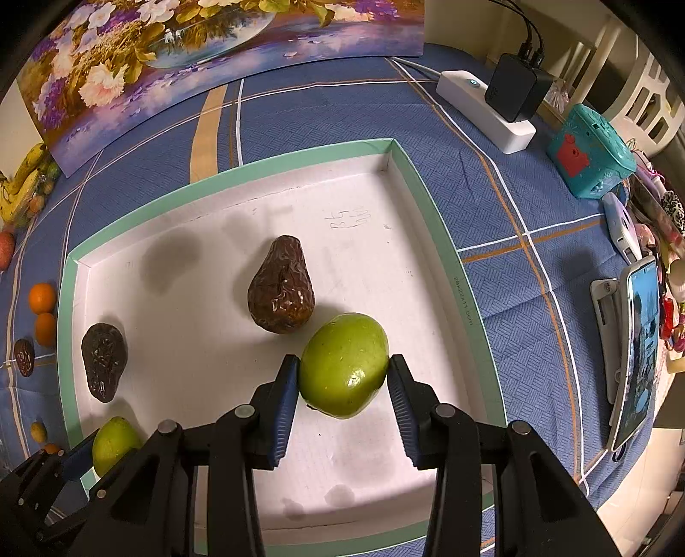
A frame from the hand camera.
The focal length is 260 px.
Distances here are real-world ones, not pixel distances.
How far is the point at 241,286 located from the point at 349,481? 5.2 in or so.
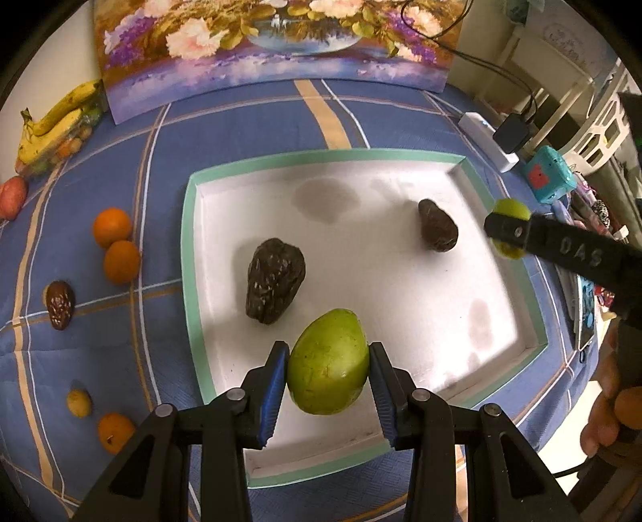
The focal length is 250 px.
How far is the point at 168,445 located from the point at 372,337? 5.9 in or so.
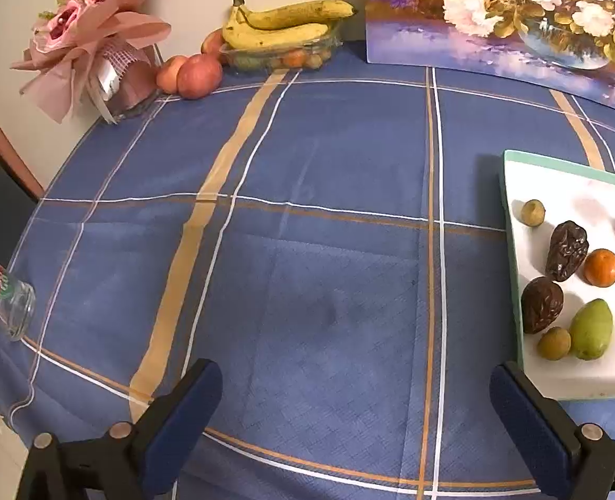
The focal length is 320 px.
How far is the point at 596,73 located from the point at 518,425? 21.8 in or so.
